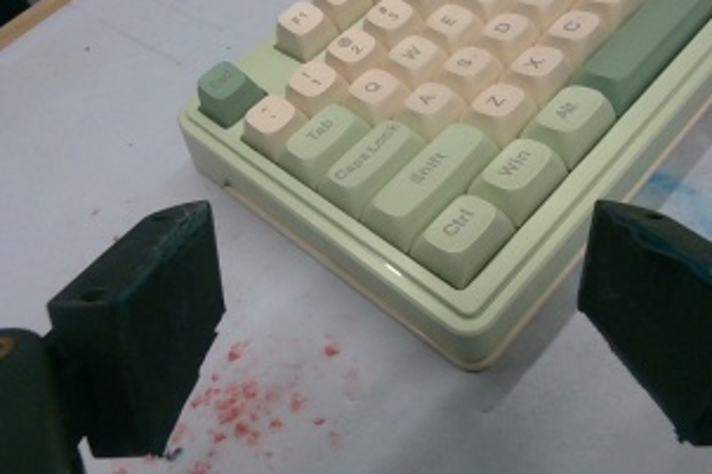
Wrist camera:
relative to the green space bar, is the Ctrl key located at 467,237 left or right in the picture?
left

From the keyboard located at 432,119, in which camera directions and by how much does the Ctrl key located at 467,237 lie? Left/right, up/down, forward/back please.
right: 0.6 cm / down: 3.6 cm / back: 2.4 cm

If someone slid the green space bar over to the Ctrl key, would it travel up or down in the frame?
down

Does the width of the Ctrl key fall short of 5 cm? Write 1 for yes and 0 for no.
1

